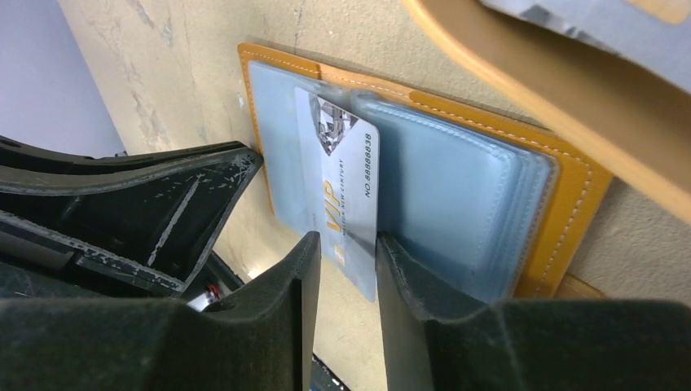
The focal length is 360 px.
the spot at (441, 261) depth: 12.3 centimetres
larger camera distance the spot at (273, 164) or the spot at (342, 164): the spot at (273, 164)
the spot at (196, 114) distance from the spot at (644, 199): 26.3 centimetres
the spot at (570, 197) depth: 8.8 centimetres
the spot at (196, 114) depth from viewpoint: 25.9 centimetres
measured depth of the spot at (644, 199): 8.1 centimetres
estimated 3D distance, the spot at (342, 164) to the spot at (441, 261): 5.1 centimetres
